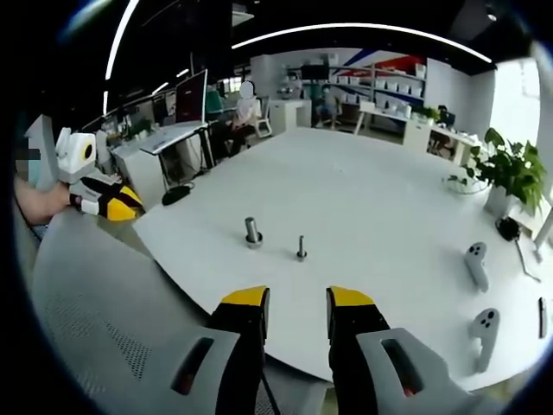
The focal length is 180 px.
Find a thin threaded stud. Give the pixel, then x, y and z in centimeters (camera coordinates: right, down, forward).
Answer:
(301,249), at (2.1, 7.5, 32.8)

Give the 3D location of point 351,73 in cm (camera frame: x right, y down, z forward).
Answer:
(184.3, -404.4, 414.9)

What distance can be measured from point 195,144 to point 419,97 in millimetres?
5408

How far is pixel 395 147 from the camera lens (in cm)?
88.7

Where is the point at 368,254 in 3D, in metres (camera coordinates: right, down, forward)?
(0.158, 0.093, 0.335)

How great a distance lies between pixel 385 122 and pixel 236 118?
394.1 centimetres

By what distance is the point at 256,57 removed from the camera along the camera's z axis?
4.020 metres

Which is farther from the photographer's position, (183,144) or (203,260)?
(183,144)

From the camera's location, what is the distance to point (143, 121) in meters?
2.159

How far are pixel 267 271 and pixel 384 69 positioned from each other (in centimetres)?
589.9

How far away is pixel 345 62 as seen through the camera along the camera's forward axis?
4.058m

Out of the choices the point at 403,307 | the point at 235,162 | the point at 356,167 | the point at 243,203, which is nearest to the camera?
the point at 403,307

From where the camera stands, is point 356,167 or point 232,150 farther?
point 232,150

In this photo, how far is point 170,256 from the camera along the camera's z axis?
1.128ft

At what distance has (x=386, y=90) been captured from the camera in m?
3.844

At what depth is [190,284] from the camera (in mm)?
291

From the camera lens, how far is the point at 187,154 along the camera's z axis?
2.105m

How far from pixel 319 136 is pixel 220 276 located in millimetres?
949

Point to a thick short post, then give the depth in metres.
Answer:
[251,231], 0.344 metres

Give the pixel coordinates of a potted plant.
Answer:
(511,173)
